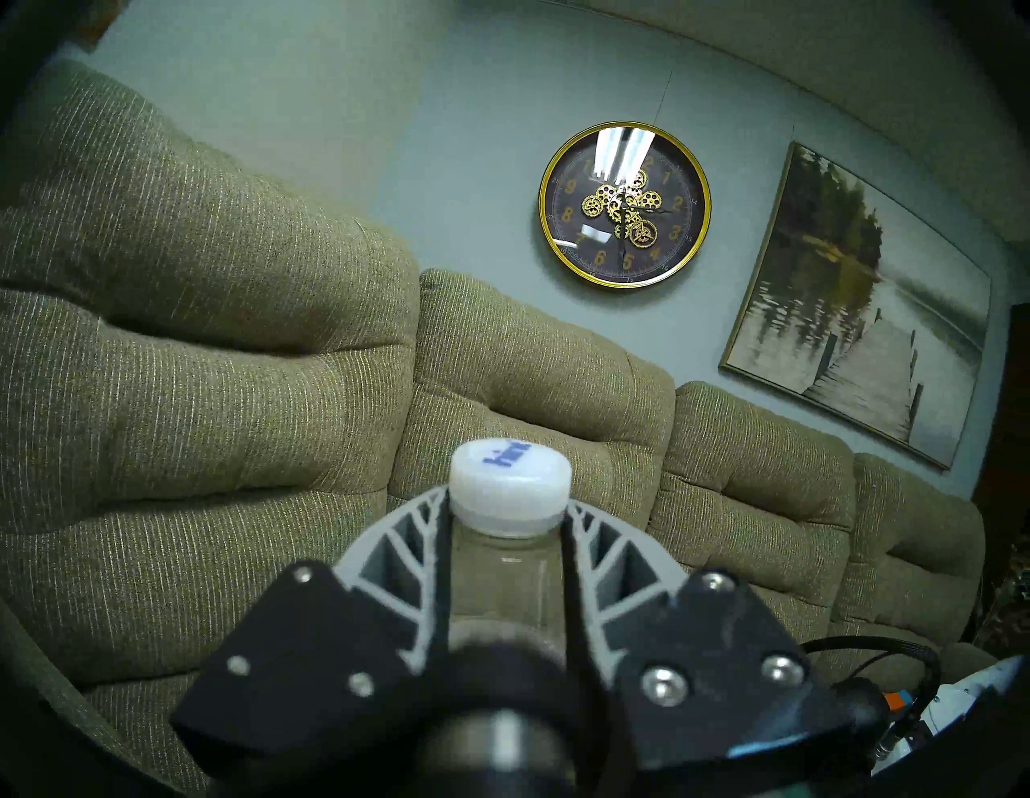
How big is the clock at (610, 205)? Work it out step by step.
Physical span ≈ 59.4 cm
Edge pixels: (538, 205), (710, 205)
Span in pixels = 710 − 538 = 172 px
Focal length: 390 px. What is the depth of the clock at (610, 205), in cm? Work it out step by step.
Depth = focal length × physical span / span in pixels = 390 × 59.4 / 172 = 134.7 cm
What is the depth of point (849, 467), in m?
0.983
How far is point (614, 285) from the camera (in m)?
1.341
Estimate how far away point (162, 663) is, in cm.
34.4
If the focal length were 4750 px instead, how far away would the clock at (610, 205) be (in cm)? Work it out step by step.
Depth = focal length × physical span / span in pixels = 4750 × 59.4 / 172 = 1640.4 cm
